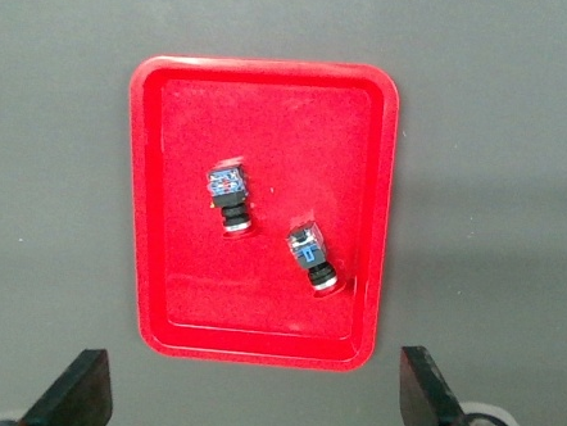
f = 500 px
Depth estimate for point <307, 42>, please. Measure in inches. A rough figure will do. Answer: 19 inches.
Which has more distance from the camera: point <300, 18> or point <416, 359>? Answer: Point <300, 18>.
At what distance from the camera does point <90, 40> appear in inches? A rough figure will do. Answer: 20 inches.
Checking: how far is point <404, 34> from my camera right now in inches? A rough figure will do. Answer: 19 inches.
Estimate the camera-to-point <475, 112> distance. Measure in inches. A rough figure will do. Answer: 19 inches.
